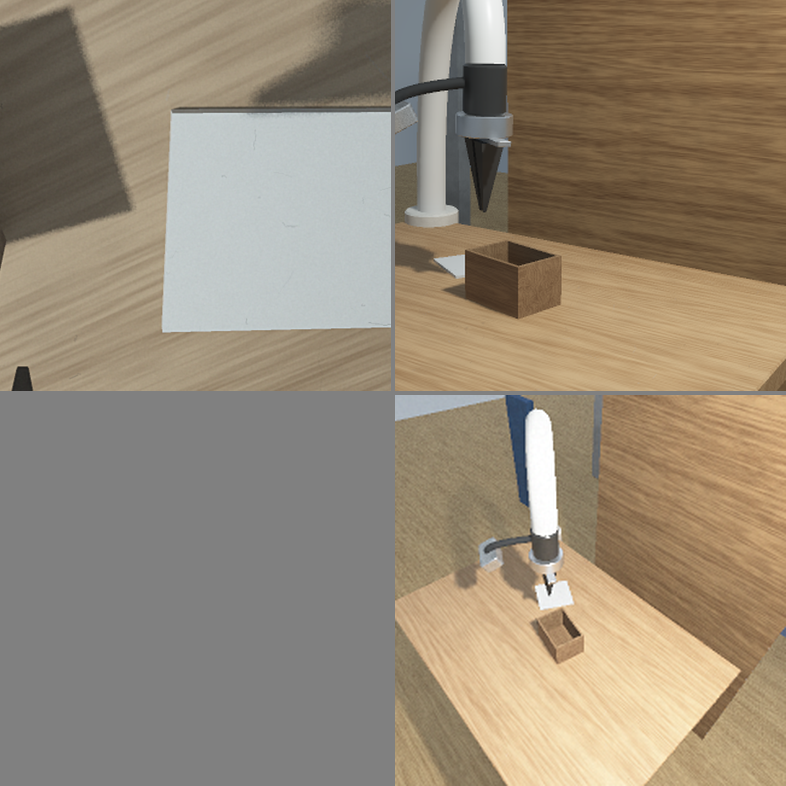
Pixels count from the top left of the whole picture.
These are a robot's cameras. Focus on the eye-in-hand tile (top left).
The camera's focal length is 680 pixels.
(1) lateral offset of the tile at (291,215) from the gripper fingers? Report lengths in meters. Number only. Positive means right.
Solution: 0.085
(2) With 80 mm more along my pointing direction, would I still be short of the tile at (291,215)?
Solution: Yep
